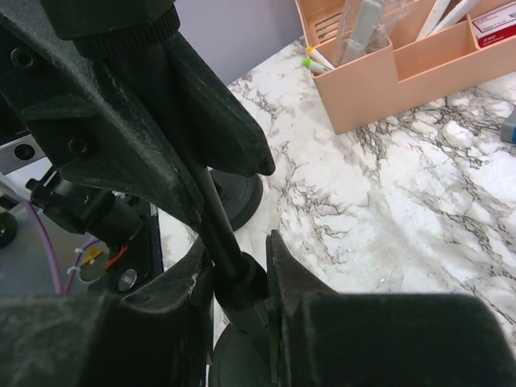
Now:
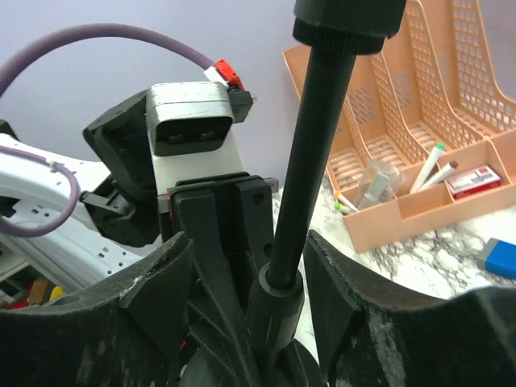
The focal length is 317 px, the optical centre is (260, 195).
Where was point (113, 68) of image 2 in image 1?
out of view
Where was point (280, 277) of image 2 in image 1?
moved
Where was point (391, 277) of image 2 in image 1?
[377, 161]
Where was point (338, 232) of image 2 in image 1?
[316, 111]
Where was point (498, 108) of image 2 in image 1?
out of view
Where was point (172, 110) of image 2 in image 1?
out of view
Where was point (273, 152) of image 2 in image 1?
[243, 18]
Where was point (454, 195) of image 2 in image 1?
[480, 40]
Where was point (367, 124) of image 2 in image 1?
out of view
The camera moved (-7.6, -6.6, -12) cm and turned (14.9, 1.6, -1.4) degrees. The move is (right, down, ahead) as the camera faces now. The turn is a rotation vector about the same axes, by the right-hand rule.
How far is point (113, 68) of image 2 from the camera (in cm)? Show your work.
Match in image 1: out of view, so can't triangulate
Depth ≈ 60.5 cm
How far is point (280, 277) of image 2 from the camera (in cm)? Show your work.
Match in image 1: it moved, so can't triangulate
Depth ≈ 12.2 cm
